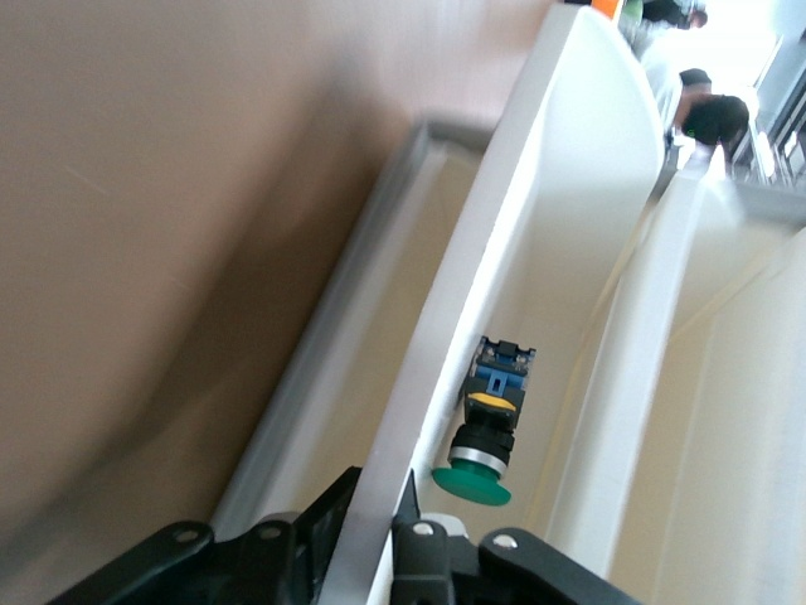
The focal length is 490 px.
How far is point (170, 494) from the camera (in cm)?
19.0
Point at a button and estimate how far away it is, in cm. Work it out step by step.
Pixel: (485, 435)
Endpoints: (468, 499), (499, 342)
Size in the image = √((499 − 468)² + (499 − 342)²) = 160 px
True size ≈ 7.6 cm
Distance from the camera = focal length × true size / size in the image = 490 × 7.6 / 160 = 23.3 cm
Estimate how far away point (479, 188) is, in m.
0.152
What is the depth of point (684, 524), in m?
0.252
